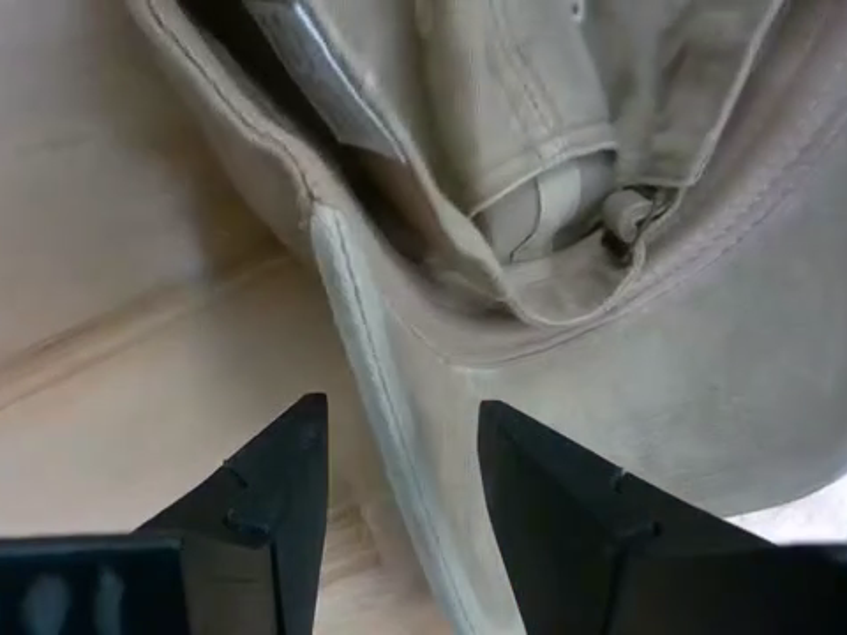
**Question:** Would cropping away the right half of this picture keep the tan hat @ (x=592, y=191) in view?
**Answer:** no

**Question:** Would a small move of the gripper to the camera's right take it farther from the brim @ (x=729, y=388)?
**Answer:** no

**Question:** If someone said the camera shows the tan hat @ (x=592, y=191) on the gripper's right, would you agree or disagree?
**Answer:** agree

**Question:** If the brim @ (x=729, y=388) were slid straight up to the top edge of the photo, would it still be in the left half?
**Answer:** no

